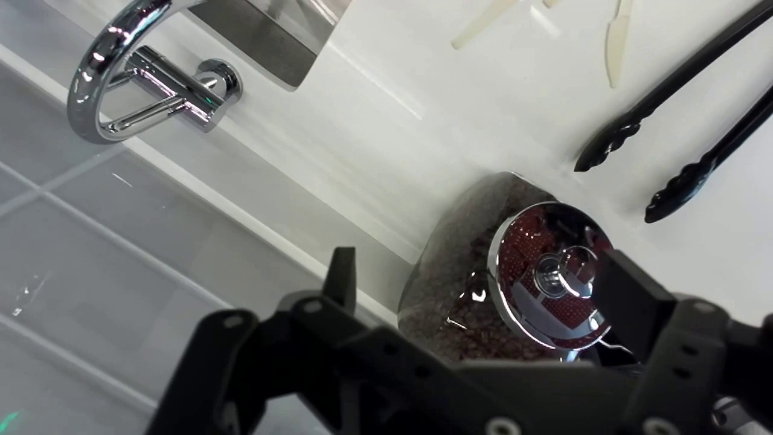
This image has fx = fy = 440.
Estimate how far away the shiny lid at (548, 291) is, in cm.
37.9
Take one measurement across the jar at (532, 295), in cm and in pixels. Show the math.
Real size ≈ 19.1 cm
Edges: (429, 239), (603, 335)
Apparent size = √((603 − 429)² + (335 − 239)²) = 199 px
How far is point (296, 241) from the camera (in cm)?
49.0
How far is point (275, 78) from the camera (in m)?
0.500
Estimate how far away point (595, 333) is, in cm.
37.4
